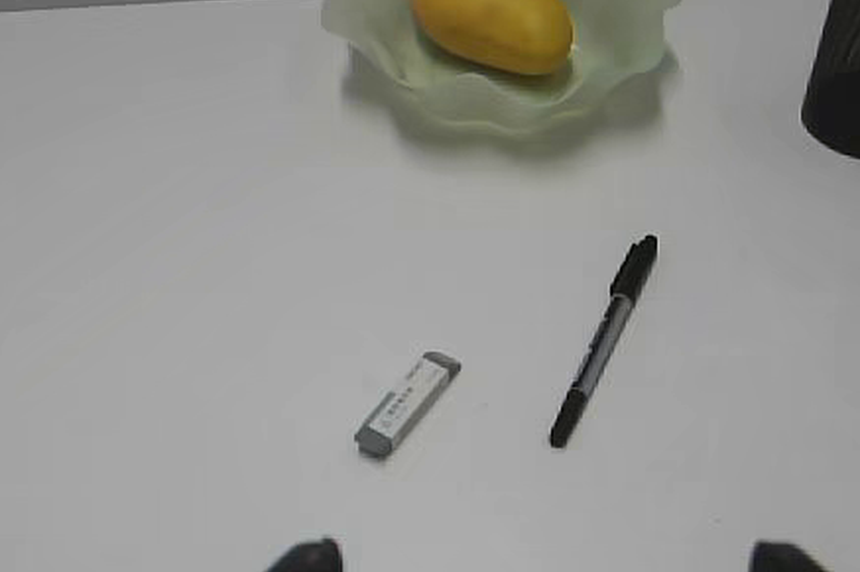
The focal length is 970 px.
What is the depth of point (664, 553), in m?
0.39
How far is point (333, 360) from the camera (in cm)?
45.4
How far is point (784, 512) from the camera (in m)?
0.40
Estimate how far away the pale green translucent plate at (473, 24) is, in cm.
56.4
